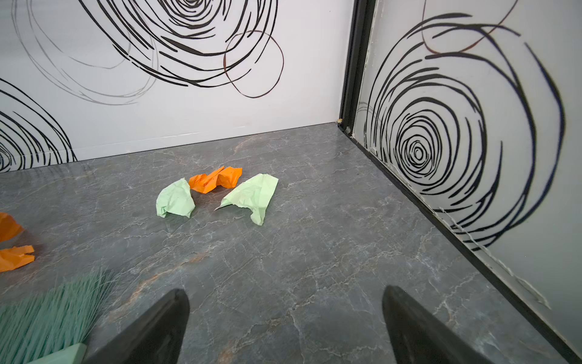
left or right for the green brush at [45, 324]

Left for the green brush at [45, 324].

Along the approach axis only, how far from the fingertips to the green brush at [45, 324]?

2.1 in from the fingertips.

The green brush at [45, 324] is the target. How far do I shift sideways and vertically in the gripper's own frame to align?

The gripper should go 8.6 in left and 4.2 in down.

